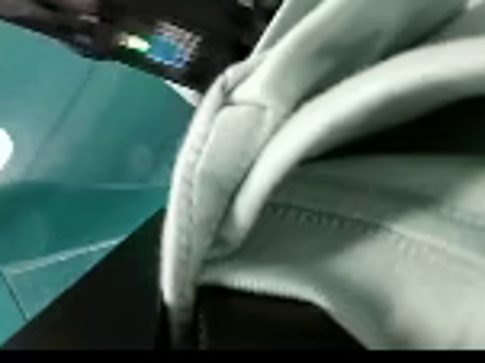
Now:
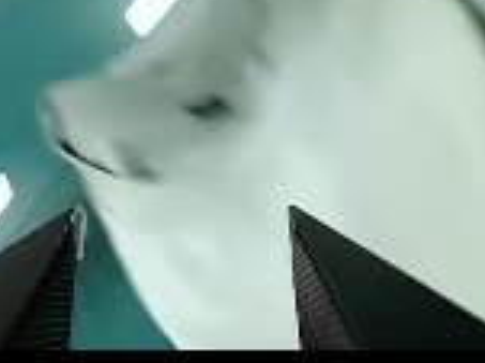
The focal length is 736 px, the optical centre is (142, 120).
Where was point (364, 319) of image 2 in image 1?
on the gripper
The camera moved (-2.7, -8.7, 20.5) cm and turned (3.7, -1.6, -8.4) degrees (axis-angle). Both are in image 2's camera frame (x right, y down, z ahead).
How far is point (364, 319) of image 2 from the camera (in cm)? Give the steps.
In image 1: it moves with the camera, so can't triangulate
Depth ~ 11.3 cm
